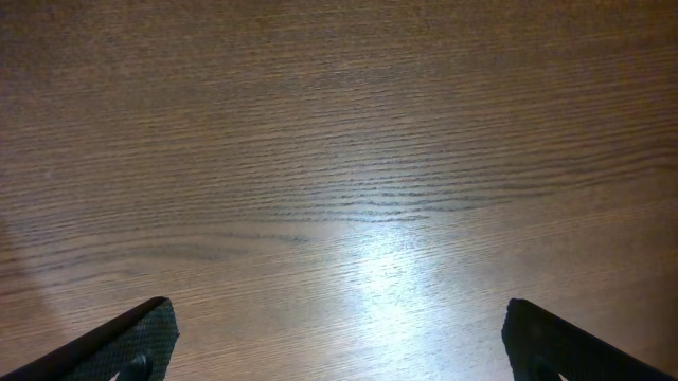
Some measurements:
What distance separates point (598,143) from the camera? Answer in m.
~0.220 metres
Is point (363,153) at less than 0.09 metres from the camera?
no
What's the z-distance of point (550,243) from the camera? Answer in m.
~0.246 metres
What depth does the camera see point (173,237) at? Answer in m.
~0.187 metres
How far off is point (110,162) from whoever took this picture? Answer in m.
~0.165 metres
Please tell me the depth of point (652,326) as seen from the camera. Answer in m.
~0.313 metres
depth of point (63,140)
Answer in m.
~0.157 metres
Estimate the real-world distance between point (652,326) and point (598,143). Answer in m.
~0.218 metres
